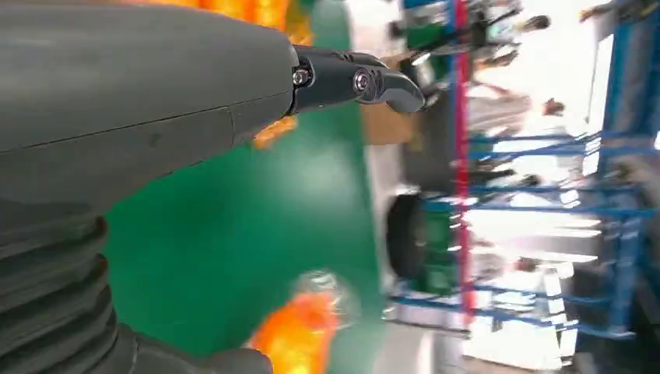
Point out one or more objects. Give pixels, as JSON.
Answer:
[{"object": "held bottle", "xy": [300, 335]}]

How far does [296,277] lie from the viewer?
2.074 feet
